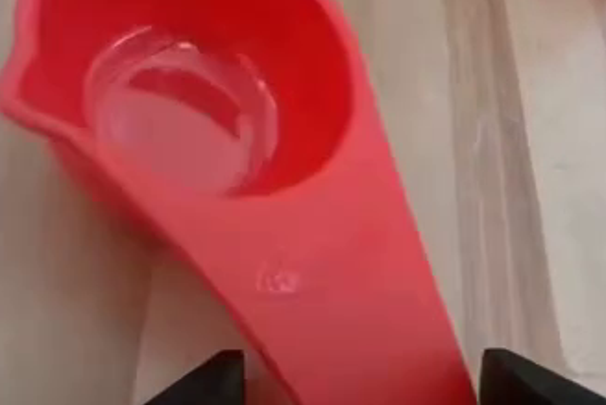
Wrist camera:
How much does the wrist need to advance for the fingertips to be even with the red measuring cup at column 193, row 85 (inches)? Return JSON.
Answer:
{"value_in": 1.3}
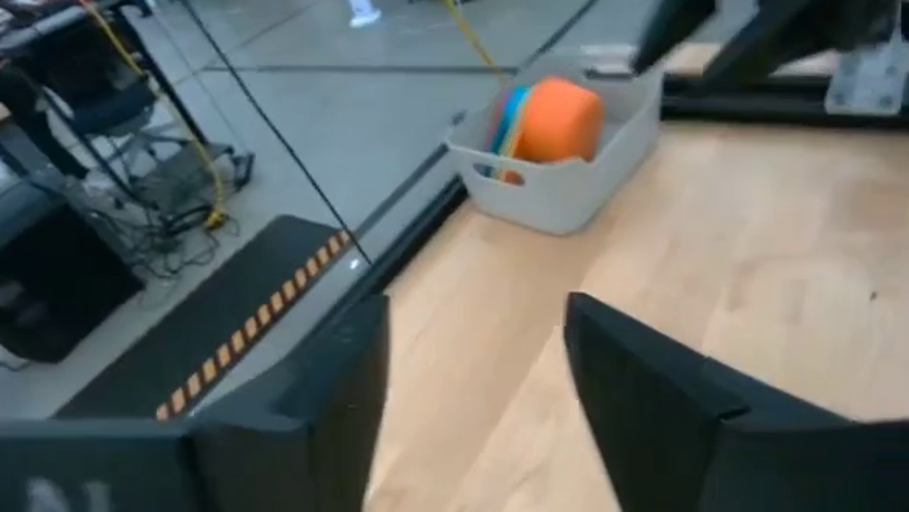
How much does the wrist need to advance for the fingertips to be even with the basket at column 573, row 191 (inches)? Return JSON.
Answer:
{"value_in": 12.1}
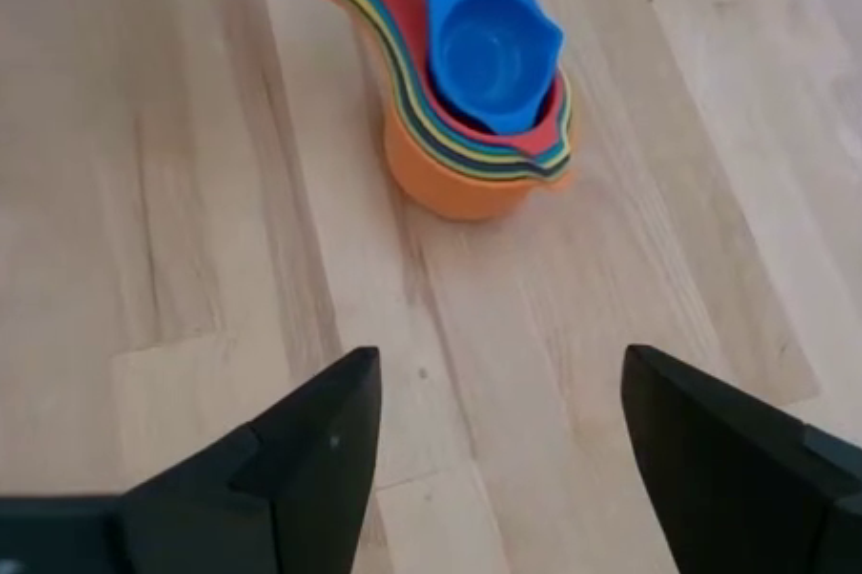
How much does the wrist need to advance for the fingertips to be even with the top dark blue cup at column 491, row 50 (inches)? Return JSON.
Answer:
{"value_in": 6.7}
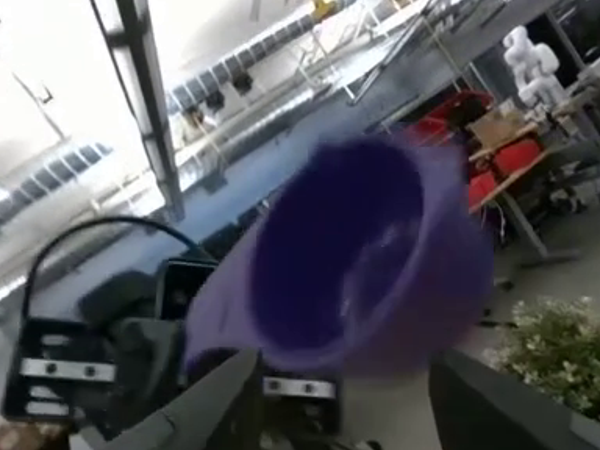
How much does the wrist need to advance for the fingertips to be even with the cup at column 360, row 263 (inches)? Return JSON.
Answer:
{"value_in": 1.8}
